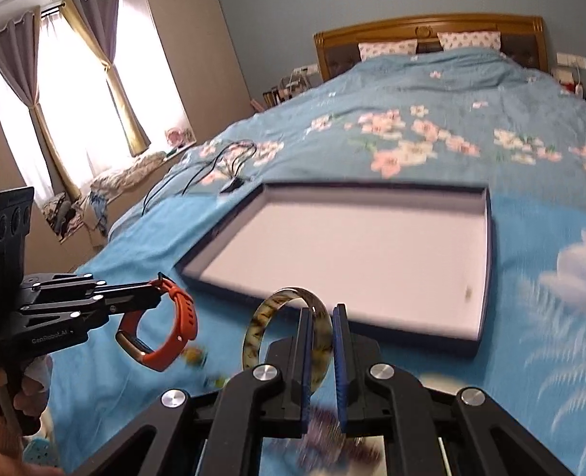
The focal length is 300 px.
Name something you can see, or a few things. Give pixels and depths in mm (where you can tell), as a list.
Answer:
- box (477,334): 141 mm
- bangle (287,329)
- band (165,329)

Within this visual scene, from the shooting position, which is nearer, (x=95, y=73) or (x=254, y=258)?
(x=254, y=258)

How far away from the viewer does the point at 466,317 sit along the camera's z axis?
0.184 m

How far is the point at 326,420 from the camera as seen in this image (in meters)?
0.158

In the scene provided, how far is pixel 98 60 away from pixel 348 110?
7.693 ft

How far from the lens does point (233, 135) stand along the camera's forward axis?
123.8 centimetres

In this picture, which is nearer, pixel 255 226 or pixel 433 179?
pixel 255 226

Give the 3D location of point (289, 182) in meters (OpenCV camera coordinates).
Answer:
(-0.005, -0.075, 0.394)

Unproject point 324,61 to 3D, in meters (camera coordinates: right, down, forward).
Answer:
(0.232, -1.451, 2.108)

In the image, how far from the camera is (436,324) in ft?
0.623

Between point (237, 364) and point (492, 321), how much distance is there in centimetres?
19.8

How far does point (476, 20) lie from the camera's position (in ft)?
4.187

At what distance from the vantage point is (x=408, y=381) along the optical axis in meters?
0.068

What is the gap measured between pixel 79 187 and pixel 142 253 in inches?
88.34

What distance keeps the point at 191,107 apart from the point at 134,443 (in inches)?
106.83

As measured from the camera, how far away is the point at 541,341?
141 mm

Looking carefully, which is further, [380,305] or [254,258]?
[254,258]

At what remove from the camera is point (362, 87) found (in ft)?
4.380
